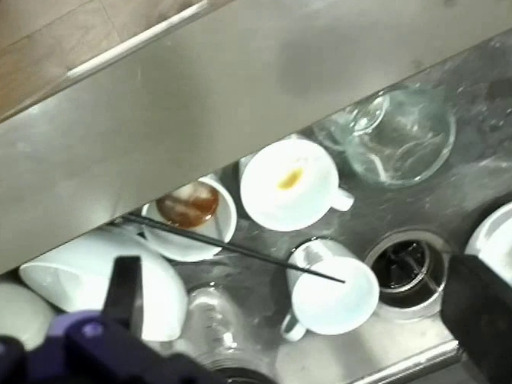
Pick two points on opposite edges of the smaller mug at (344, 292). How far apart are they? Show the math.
Actual span ≈ 9.4 cm
Edge pixels: (289, 287), (379, 296)
Span in pixels = √((379 − 289)² + (296 − 287)²) = 90 px
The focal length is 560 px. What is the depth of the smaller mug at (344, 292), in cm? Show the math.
Depth = focal length × actual span / span in pixels = 560 × 9.4 / 90 = 58.5 cm
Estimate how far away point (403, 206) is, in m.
0.607
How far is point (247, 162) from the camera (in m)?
0.526
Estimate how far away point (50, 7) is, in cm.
120.4
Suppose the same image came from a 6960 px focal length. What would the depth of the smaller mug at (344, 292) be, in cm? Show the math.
Depth = focal length × actual span / span in pixels = 6960 × 9.4 / 90 = 726.9 cm
